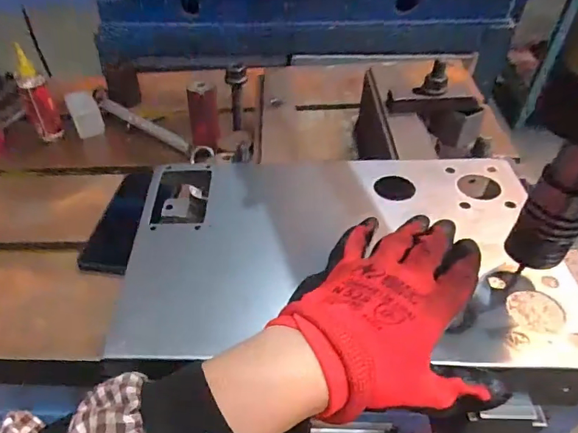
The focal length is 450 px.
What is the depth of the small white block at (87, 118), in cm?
71.0
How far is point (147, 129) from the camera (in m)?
0.653
